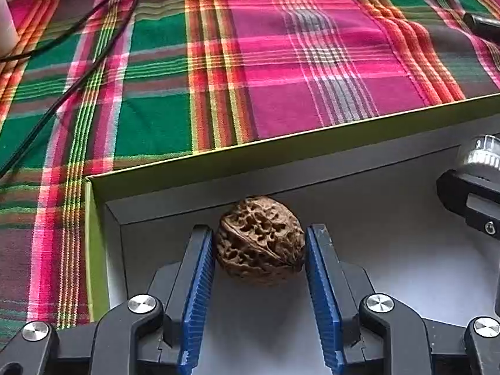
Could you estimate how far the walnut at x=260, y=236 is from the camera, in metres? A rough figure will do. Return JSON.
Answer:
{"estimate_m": 0.11}
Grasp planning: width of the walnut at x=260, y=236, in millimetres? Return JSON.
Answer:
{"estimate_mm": 29}
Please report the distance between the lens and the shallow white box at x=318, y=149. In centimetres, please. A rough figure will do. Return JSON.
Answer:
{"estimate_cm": 13}
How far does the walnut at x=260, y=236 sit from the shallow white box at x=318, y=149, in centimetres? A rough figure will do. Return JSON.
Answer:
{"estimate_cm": 4}
